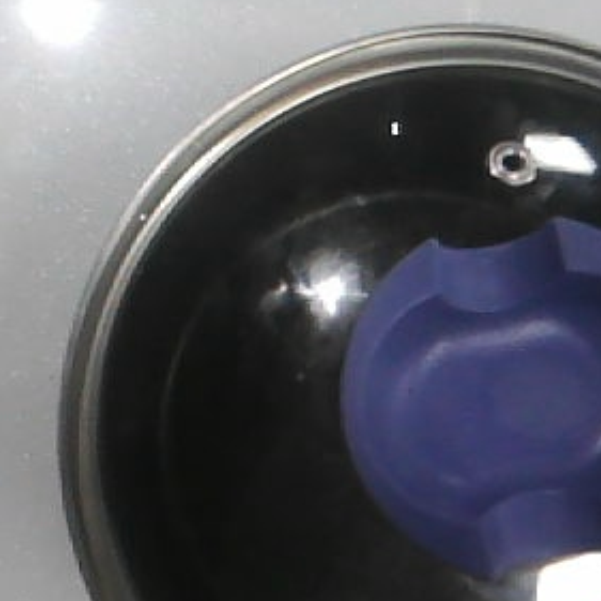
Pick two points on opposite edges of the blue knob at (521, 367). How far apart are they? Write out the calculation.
Physical span ~ 5.3 cm
Opposite edges: (500, 246), (555, 557)
Span in the image = sqrt((555 - 500)**2 + (557 - 246)**2) = 316 px
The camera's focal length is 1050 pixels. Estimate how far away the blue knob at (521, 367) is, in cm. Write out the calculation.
Distance = focal length * physical span / span in the image = 1050 * 5.3 / 316 = 17.6 cm
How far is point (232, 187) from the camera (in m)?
0.22
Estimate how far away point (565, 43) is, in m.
0.23
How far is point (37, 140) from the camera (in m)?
0.31
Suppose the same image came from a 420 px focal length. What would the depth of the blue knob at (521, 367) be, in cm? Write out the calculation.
Distance = focal length * physical span / span in the image = 420 * 5.3 / 316 = 7.0 cm
